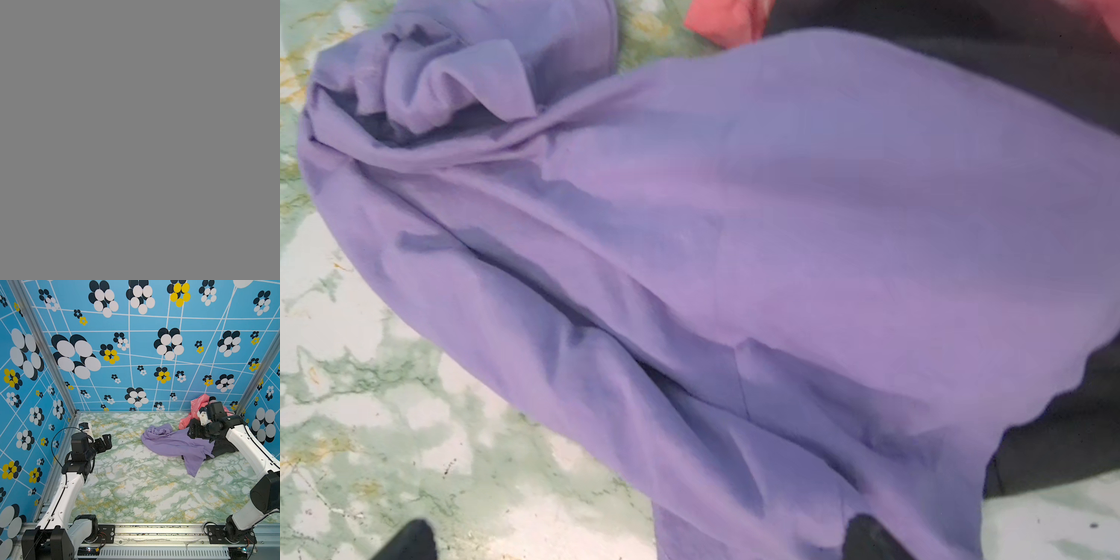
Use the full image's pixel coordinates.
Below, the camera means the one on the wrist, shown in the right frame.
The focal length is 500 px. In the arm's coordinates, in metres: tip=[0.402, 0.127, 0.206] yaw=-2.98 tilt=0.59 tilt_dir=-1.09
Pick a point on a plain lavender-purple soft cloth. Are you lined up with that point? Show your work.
Plain lavender-purple soft cloth: pixel (732, 258)
Where the gripper would land: (685, 419)
Offset right in the image: about 0.021 m
Offset up in the image: about 0.059 m
Image right, in the arm's axes = (cos(yaw), sin(yaw)) = (cos(-2.98), sin(-2.98)) = (-0.987, -0.161)
Image up, in the arm's axes = (-sin(yaw), cos(yaw)) = (0.161, -0.987)
Move = offset right * image right + offset up * image up = 0.021 * (-0.987, -0.161) + 0.059 * (0.161, -0.987) = (-0.011, -0.062) m
Goal = tip + move = (0.402, 0.127) + (-0.011, -0.062) = (0.391, 0.065) m
Distance to move = sqrt((-0.011)^2 + (-0.062)^2) = 0.063 m
Lined up (within 0.02 m)? 0.063 >= 0.02, so no
